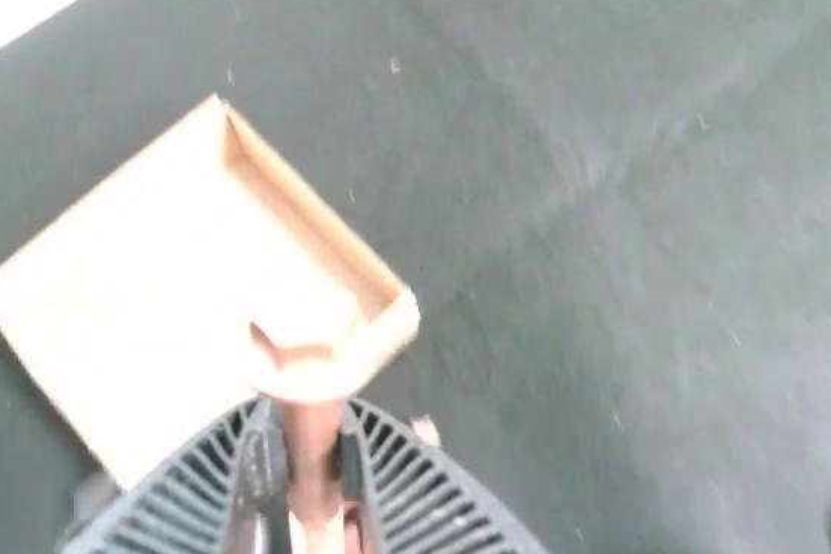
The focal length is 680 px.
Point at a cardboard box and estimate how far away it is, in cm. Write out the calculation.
Pixel: (128, 307)
Opposite edges: (66, 418), (327, 207)
Span in the image = √((327 − 66)² + (418 − 207)²) = 336 px
True span ≈ 18.3 cm
Depth = focal length × true span / span in the image = 680 × 18.3 / 336 = 37.0 cm
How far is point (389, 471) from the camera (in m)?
0.106
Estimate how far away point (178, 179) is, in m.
0.422
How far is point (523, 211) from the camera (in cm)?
39.1
